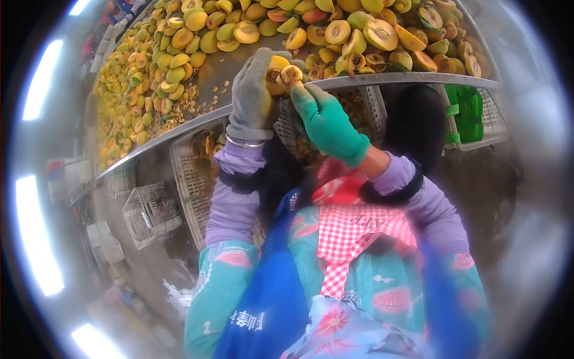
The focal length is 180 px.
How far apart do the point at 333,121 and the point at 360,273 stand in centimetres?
18.1

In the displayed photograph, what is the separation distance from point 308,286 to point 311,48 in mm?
460

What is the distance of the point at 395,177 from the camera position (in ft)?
0.745

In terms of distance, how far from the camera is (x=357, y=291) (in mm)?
159

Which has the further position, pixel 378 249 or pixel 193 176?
pixel 193 176

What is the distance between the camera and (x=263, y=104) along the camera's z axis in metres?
0.228

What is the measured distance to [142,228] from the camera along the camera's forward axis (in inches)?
45.10

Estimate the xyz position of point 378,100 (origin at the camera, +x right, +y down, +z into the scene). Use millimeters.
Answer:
(236, -221, 447)

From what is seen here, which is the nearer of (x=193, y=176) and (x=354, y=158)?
(x=354, y=158)

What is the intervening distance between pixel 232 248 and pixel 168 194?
120.8 cm

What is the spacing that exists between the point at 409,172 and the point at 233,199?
276 millimetres

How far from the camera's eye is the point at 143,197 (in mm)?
886

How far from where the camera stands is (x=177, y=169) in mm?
707

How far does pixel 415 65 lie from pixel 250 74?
0.322 meters

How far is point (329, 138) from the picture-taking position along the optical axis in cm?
21.5

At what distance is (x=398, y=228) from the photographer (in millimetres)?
191

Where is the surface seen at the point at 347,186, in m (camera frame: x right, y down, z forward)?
(0.114, 0.019, 0.386)

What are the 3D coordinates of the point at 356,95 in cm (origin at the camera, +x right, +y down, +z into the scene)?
(25.6, -34.2, 67.5)

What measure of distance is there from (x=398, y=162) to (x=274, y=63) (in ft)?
0.744

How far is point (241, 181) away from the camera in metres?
0.290
